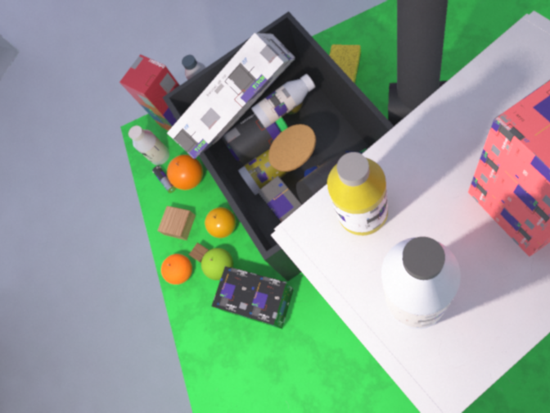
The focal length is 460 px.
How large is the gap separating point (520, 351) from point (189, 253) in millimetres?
632

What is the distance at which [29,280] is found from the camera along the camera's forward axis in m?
1.929

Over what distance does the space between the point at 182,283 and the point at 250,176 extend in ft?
0.824

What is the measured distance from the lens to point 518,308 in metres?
0.474

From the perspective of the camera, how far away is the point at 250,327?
87.5 cm

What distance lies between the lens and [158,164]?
1056 mm

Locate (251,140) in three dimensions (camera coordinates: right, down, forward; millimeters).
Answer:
(-47, -132, 928)

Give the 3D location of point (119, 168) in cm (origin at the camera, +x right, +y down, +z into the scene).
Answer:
(-68.0, -16.5, 201.9)

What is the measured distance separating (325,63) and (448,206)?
1.431ft

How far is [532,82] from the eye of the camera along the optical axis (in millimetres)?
556

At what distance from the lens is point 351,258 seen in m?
0.536

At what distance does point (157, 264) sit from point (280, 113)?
404 millimetres

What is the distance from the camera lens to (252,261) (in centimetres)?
92.1

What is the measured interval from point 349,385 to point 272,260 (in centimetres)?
26.2

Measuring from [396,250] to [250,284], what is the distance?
0.488 meters

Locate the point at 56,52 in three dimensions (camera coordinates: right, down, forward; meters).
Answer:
(-1.121, -0.785, 2.378)

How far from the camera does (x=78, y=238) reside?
194.2cm

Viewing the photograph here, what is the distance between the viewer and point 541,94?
0.377 metres
